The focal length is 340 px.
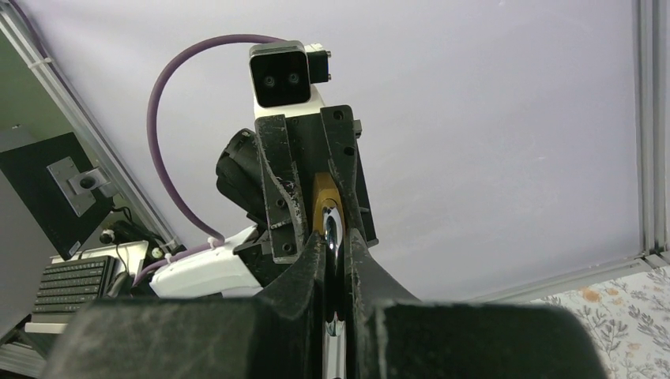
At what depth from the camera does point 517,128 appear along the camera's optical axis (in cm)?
66.6

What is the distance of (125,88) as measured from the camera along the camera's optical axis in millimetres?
664

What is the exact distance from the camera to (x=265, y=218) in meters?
0.34

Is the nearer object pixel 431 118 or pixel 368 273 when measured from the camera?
pixel 368 273

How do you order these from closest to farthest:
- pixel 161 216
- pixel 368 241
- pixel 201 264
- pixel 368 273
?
pixel 368 273, pixel 368 241, pixel 201 264, pixel 161 216

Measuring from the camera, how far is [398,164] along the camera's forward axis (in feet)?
2.33

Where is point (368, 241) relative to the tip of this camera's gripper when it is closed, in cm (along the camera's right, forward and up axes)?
(2.0, 6.5, -1.2)

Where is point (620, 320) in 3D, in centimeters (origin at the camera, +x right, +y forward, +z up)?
(52.1, 62.3, -23.5)

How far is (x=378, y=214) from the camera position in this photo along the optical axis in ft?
2.50

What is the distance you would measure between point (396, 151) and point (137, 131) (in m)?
0.53

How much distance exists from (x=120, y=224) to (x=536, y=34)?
0.97 metres

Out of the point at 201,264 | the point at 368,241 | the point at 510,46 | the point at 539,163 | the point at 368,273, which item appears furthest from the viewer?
the point at 539,163

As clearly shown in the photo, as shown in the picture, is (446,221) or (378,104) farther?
(446,221)

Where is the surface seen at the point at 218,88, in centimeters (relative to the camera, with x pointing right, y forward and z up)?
(-23.1, 65.6, 20.2)

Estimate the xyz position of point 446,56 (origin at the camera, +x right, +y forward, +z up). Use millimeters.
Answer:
(196, 618, 249)

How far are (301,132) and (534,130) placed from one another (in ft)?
1.95

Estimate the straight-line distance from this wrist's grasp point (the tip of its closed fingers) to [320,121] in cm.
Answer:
12.1

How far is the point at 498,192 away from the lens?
2.382ft

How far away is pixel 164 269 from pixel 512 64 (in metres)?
0.66

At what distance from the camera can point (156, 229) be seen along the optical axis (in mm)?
778

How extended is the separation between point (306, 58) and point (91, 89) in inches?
24.94

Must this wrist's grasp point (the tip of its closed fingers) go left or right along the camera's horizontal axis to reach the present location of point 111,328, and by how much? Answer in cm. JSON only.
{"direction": "left", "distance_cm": 2.1}

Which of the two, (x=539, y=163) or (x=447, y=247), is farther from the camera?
(x=447, y=247)

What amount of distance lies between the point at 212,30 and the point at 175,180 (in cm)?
32.3

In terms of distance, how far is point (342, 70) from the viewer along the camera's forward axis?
636mm

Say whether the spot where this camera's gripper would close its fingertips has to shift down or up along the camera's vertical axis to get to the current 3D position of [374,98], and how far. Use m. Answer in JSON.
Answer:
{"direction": "up", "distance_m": 0.200}

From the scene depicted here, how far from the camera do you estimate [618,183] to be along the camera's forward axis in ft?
2.31
